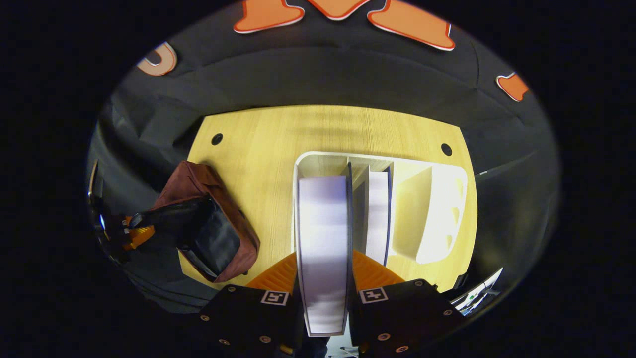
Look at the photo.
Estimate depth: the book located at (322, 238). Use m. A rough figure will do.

0.11 m.

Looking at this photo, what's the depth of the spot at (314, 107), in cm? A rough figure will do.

46 cm.

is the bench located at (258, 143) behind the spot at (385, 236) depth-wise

Yep.

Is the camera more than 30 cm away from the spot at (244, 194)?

Yep.

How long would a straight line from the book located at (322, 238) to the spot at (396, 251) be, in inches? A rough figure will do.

14 in.

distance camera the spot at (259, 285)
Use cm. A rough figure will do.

8 cm.

